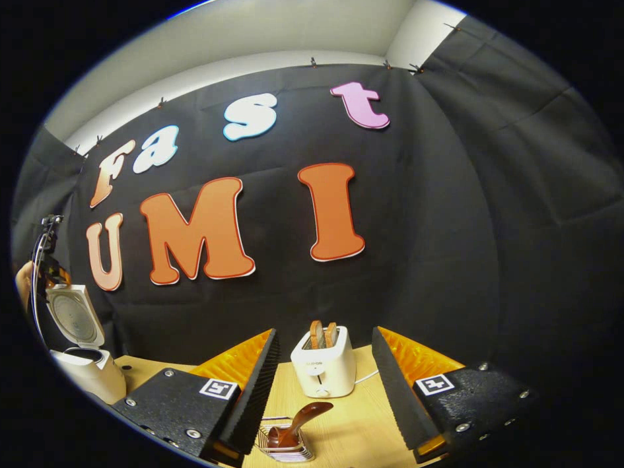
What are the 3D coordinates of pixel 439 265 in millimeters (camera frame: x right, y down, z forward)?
(354, 99, 507)

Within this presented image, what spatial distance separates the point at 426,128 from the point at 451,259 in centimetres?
48.4

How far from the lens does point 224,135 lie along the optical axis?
1.774 feet

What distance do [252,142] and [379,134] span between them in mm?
391

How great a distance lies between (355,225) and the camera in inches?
22.56

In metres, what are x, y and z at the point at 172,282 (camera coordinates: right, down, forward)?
(-0.418, 0.161, 0.518)

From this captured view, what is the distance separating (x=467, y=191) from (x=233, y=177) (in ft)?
2.243

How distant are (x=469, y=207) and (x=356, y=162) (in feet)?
1.224

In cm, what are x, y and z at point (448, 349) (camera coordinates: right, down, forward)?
(44.8, 43.2, 49.0)

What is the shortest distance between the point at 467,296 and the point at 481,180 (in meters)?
0.416

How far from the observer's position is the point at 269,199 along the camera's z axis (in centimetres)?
55.8

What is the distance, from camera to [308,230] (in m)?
0.567

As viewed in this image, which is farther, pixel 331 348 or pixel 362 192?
pixel 362 192

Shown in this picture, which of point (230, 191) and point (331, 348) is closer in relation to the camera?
point (331, 348)

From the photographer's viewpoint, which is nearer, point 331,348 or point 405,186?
point 331,348

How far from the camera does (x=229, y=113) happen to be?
1.775ft

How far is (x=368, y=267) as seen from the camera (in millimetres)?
576

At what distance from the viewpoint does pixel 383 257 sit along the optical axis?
1.895 feet

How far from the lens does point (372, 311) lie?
573 mm

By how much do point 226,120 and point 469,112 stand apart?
85.1 cm

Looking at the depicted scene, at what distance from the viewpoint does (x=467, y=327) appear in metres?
0.481
